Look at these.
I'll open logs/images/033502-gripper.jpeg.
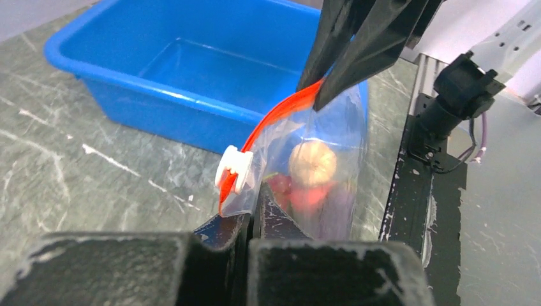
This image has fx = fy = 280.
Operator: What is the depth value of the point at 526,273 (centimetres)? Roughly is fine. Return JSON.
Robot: {"answer_cm": 39}
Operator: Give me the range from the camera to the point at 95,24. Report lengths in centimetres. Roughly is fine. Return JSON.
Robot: {"answer_cm": 37}
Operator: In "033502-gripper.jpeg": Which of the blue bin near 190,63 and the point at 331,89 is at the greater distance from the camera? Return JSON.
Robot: {"answer": "blue bin near 190,63"}
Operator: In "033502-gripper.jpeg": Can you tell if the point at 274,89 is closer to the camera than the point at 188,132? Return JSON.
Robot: {"answer": false}
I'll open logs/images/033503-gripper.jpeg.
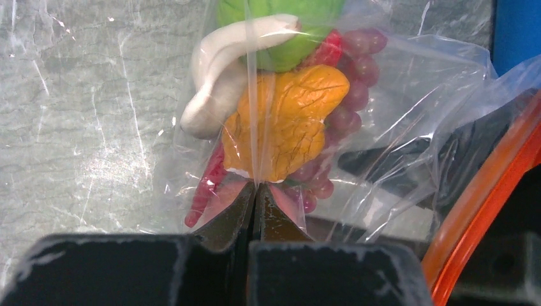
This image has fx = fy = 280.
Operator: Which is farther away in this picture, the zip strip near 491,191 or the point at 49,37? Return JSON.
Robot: {"answer": "point at 49,37"}
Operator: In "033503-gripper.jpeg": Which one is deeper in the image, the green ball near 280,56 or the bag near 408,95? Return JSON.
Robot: {"answer": "bag"}
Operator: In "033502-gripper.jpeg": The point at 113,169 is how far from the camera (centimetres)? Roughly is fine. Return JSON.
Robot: {"answer_cm": 37}
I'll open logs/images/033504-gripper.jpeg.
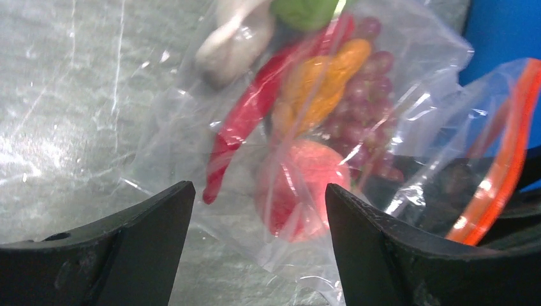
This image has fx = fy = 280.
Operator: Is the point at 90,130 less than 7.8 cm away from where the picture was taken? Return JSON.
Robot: {"answer": false}
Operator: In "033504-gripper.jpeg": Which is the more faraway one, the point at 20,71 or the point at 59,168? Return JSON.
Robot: {"answer": "point at 59,168"}
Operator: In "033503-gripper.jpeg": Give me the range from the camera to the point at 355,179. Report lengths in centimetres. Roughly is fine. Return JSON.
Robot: {"answer_cm": 21}
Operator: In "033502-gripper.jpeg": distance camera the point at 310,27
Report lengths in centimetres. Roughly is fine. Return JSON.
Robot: {"answer_cm": 49}
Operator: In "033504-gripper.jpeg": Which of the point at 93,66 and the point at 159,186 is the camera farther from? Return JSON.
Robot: {"answer": "point at 159,186"}
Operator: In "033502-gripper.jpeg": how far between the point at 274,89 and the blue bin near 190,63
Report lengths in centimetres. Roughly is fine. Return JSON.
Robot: {"answer_cm": 17}
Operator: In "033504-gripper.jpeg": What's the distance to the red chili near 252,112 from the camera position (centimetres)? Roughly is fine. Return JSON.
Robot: {"answer_cm": 19}
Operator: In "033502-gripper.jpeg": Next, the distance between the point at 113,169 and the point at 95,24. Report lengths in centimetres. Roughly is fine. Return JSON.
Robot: {"answer_cm": 20}
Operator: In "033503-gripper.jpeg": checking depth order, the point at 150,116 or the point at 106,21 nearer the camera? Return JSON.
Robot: {"answer": "point at 106,21"}
